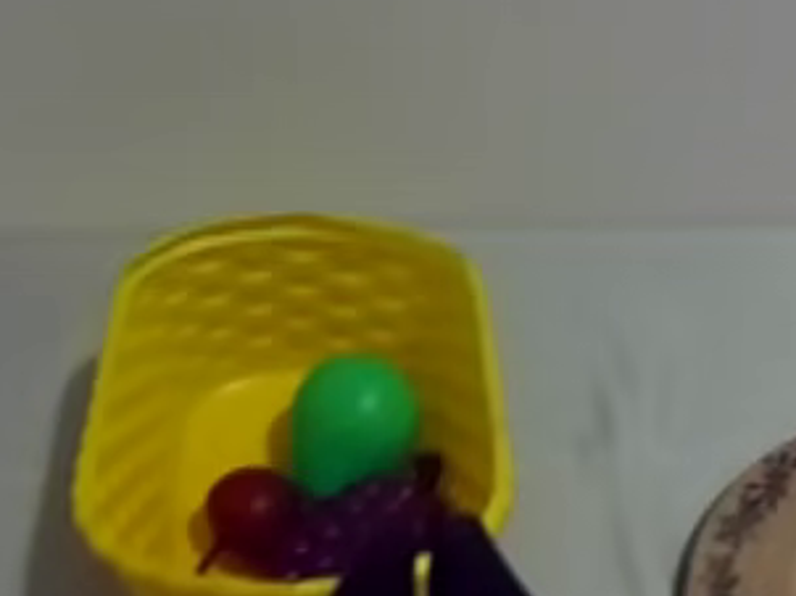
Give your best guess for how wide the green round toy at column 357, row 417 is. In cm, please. 6.6
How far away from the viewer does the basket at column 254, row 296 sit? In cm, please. 58.1
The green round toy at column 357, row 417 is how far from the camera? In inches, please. 21.0
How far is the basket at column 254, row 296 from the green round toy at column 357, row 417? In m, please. 0.099
